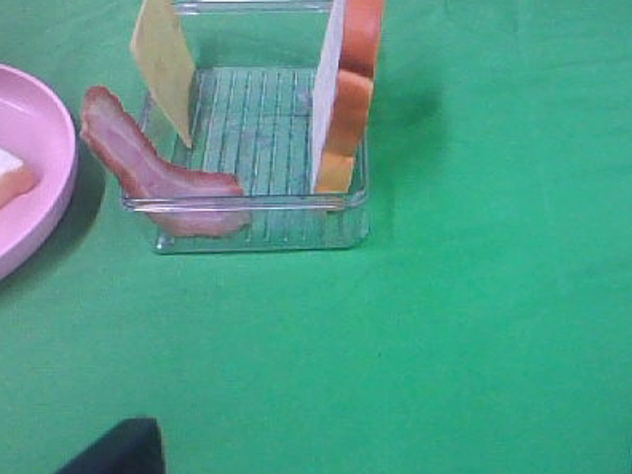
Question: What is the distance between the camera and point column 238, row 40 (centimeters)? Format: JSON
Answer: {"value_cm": 60.5}

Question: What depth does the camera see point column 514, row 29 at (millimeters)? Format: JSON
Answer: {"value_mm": 598}

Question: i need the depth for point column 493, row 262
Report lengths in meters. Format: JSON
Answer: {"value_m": 0.452}

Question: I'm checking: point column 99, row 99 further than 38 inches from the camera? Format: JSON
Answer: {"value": false}

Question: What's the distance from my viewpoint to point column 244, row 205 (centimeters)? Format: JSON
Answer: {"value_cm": 44.3}

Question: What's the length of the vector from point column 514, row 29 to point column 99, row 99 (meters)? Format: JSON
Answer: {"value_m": 0.323}

